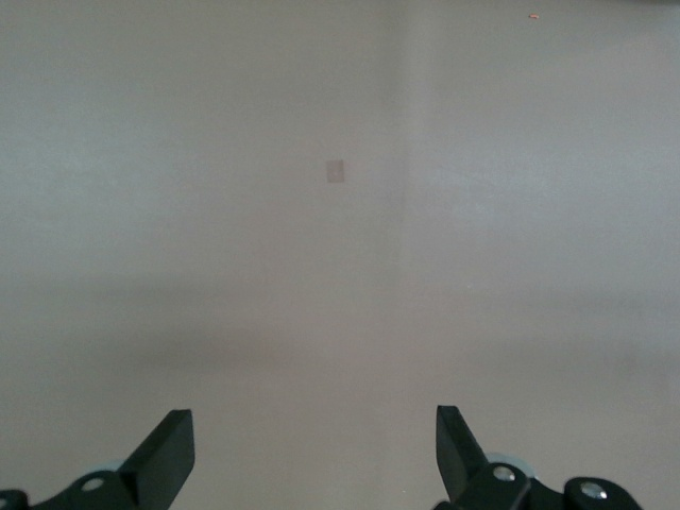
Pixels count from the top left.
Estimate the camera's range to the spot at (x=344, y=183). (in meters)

0.559 m

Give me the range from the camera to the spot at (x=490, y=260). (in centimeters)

57.8 cm

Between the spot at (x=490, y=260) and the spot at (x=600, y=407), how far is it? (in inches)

11.1 in

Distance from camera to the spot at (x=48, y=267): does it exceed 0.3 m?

yes

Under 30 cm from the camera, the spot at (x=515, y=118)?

no

